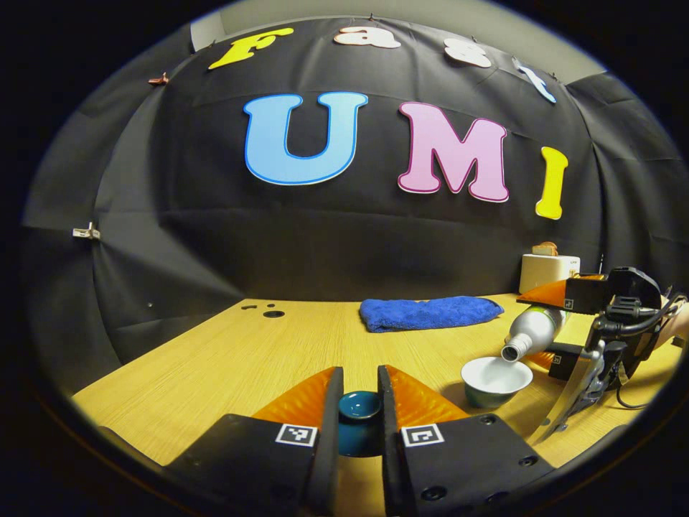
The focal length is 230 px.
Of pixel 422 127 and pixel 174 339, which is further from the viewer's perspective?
pixel 422 127

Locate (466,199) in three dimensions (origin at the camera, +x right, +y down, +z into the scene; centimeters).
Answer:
(34.8, -19.5, 57.8)

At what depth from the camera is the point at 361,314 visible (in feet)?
1.784

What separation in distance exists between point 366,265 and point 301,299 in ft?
0.718

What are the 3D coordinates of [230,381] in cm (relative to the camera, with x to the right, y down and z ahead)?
(-14.8, 17.4, 22.5)

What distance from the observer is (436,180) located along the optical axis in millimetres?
558

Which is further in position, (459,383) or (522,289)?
(522,289)

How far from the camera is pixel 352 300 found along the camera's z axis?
65.4 centimetres

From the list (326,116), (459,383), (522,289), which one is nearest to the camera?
(459,383)

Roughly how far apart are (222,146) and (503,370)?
0.775 meters

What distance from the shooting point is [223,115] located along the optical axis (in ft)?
1.527

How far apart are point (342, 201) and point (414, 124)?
0.328 meters

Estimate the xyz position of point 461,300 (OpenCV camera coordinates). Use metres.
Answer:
(0.327, 0.132, 0.572)

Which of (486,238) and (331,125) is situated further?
(486,238)

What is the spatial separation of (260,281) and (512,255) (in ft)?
2.666

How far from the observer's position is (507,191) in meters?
0.565

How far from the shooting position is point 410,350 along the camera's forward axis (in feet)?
1.152

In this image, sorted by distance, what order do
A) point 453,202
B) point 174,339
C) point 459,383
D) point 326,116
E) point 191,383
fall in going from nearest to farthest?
1. point 191,383
2. point 459,383
3. point 174,339
4. point 326,116
5. point 453,202

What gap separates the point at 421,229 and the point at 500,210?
11.34 inches

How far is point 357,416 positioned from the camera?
82mm

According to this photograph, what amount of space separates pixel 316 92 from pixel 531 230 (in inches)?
33.35

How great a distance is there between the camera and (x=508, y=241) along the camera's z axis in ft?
2.010

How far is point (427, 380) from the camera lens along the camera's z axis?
250mm
